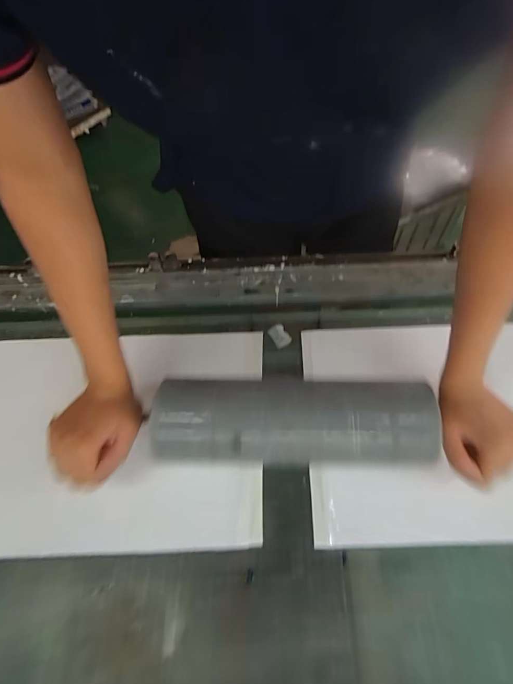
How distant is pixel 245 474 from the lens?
520 mm

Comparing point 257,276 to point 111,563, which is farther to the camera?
point 257,276

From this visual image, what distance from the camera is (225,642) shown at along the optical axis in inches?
17.43

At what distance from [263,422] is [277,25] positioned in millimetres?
493

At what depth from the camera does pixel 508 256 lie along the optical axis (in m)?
0.327

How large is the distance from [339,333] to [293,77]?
38.5cm

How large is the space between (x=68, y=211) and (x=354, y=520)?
505mm

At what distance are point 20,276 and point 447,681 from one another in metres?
0.896

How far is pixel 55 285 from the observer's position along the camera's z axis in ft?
1.409

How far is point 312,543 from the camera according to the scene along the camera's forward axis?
0.479 m

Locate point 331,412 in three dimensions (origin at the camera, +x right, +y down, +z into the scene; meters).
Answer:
(0.095, 0.084, 0.443)

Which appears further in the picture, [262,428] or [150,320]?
[150,320]

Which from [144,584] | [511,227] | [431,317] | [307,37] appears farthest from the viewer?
[431,317]

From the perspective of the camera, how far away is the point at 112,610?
470mm

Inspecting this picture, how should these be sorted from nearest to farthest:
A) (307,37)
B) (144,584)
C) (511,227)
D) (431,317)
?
(511,227) → (307,37) → (144,584) → (431,317)

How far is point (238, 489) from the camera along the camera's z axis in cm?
51.3

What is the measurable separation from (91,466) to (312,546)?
29.2cm

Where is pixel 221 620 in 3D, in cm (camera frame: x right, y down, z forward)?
(-3.6, 31.9, 45.2)

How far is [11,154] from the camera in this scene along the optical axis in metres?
0.330

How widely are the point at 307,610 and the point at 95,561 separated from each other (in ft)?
0.887

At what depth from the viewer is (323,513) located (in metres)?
0.489

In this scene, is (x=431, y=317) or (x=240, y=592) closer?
(x=240, y=592)

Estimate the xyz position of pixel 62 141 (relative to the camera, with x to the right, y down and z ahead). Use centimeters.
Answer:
(-19.2, -20.2, 35.5)
